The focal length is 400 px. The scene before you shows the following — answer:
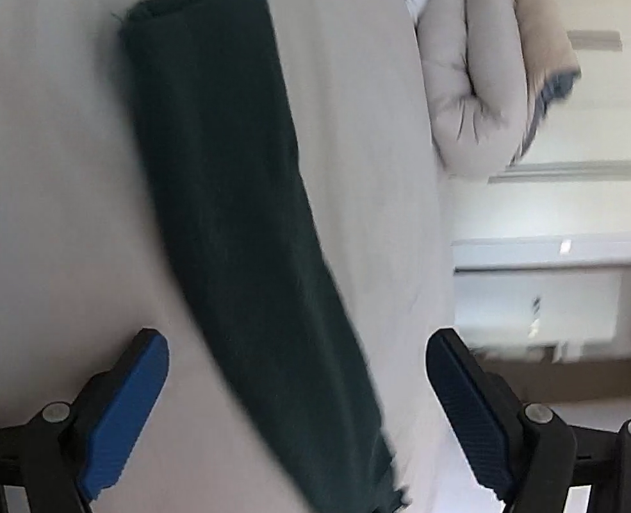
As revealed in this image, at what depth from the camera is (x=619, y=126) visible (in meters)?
1.55

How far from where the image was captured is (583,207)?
1.74 meters

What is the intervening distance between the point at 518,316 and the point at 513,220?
1325 mm

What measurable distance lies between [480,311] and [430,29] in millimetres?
2680

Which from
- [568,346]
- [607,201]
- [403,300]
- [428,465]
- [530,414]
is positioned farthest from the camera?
[568,346]

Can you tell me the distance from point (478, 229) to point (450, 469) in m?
1.25

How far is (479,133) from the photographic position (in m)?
0.72

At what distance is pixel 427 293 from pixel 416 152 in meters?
0.20

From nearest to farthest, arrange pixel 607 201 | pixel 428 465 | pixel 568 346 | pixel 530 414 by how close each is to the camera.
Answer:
pixel 530 414 → pixel 428 465 → pixel 607 201 → pixel 568 346

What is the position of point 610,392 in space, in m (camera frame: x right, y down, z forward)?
(1.620, 0.780, 1.624)

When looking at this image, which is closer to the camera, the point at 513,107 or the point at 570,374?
the point at 513,107

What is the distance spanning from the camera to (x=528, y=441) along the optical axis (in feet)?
0.24

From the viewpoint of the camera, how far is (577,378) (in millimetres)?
1855

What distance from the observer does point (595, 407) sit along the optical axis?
1.60m

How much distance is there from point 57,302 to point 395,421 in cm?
37.5

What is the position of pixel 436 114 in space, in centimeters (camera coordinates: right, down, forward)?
(24.1, -27.4, 71.4)

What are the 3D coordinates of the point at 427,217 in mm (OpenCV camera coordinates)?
(173, -59, 589)

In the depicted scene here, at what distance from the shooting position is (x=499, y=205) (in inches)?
75.76

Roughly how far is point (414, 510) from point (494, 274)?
1.99m

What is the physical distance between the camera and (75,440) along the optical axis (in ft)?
0.21

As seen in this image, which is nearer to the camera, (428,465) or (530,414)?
(530,414)

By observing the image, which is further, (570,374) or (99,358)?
(570,374)

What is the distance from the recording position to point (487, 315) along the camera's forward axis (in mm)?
2959
